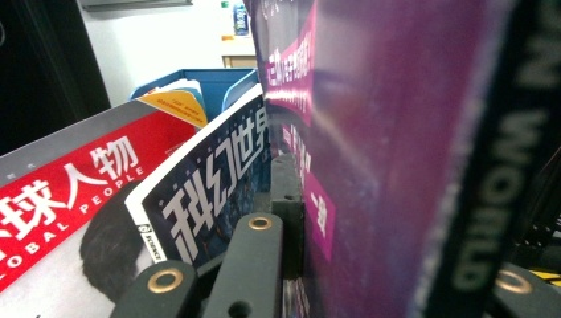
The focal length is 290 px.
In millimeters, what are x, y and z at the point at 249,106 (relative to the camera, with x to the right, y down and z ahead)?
(-24, -41, 227)

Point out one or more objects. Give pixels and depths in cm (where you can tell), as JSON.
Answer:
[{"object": "dark magazine", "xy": [213, 199], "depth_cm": 18.2}, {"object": "purple cover", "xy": [398, 151]}]

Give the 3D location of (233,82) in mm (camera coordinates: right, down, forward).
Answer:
(-46, -75, 285)

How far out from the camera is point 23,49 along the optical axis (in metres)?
1.305

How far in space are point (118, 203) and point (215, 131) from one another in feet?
0.360

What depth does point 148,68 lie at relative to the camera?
1548 mm

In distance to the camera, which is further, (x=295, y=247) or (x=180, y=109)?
(x=180, y=109)

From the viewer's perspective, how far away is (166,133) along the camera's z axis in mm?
247

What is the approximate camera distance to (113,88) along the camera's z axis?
65.14 inches

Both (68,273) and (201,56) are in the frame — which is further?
(201,56)

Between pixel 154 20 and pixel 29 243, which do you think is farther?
pixel 154 20

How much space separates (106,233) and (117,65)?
165.9 cm

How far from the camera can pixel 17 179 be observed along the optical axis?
173mm

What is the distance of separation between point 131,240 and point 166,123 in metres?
0.099

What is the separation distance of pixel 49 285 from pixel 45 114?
65.21 inches

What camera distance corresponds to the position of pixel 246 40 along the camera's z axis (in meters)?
1.469

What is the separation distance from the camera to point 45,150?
0.183m

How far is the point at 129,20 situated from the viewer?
1.427 meters
